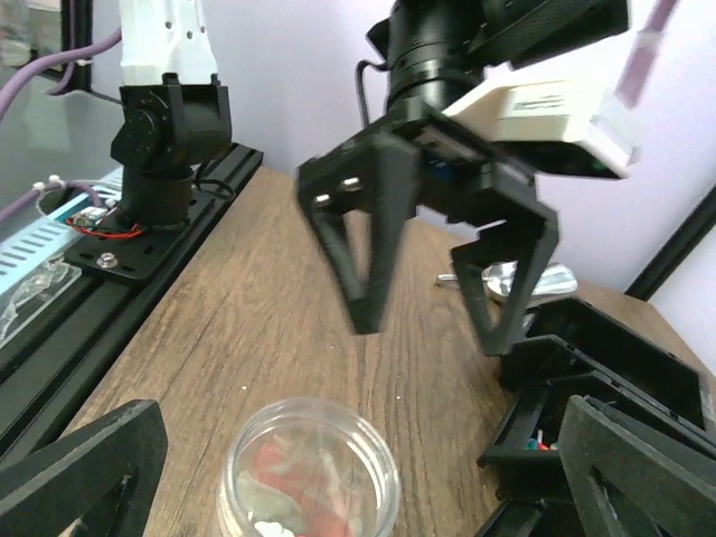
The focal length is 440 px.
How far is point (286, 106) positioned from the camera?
0.68m

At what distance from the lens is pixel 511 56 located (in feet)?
0.74

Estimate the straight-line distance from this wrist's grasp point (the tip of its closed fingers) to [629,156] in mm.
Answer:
149

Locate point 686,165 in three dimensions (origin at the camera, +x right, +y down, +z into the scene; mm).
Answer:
(527, -165, 688)

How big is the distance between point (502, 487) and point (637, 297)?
2.121 ft

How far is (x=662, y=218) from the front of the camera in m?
0.74

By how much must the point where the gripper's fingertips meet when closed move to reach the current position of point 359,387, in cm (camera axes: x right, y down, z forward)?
(0.2, 6.5, 27.0)

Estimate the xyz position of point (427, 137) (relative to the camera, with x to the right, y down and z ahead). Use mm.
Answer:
(32, -59, 196)

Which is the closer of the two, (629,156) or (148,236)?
(629,156)

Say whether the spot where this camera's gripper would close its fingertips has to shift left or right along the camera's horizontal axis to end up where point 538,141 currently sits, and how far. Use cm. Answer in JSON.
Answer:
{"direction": "right", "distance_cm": 6.8}

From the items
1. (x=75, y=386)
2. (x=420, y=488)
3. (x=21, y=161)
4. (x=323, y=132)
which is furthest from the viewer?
(x=323, y=132)

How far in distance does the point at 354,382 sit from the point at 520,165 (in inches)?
8.80

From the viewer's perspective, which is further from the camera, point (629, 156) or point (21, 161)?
point (21, 161)

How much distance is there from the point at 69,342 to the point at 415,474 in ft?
0.87

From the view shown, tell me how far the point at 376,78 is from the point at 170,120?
0.39 m

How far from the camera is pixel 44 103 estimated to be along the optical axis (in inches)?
23.60

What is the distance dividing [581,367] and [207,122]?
1.252 feet

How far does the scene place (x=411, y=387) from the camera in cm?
38.5

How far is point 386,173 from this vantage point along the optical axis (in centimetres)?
17.1

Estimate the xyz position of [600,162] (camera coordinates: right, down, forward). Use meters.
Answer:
(0.093, -0.040, 0.165)

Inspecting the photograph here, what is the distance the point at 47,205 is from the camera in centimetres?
42.2

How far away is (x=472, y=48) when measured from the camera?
0.23m

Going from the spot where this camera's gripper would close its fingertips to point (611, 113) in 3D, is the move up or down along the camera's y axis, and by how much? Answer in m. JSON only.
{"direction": "up", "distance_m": 0.090}

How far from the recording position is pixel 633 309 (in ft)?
2.30

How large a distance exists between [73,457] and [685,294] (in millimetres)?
890

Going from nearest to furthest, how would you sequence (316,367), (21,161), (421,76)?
(421,76), (316,367), (21,161)

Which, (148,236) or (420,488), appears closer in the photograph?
(420,488)
